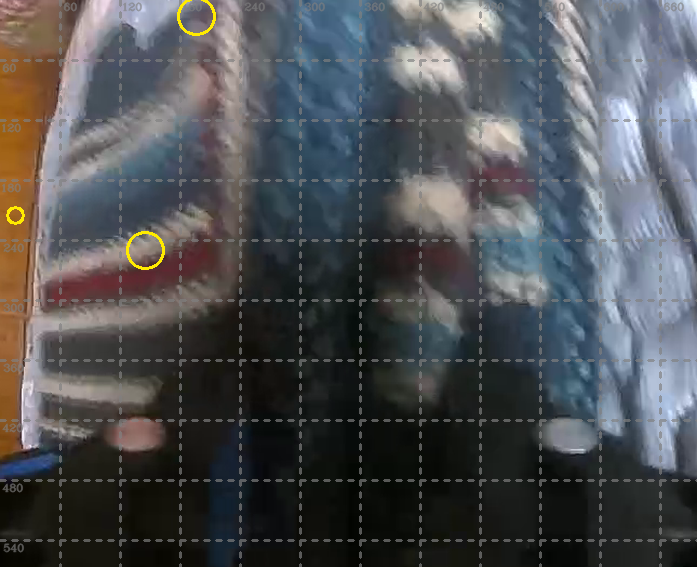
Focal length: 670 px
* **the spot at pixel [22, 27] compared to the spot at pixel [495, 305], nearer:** the spot at pixel [495, 305]
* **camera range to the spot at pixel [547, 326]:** 11.0 cm
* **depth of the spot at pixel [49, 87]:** 190.2 cm
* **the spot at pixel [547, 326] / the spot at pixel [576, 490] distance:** 3.9 cm
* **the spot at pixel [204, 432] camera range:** 8.5 cm
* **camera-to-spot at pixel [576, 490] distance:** 7.6 cm
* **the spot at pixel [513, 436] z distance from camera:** 8.6 cm
